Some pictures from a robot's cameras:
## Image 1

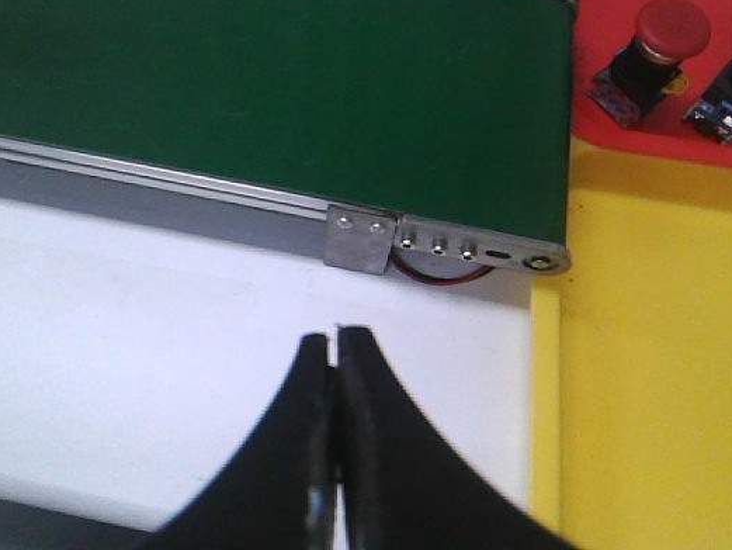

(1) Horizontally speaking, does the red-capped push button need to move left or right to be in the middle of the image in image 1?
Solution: left
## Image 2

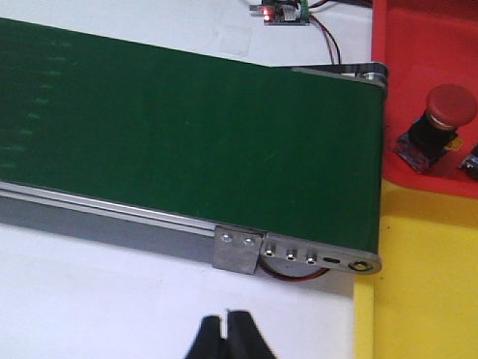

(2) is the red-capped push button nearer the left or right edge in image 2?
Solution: right
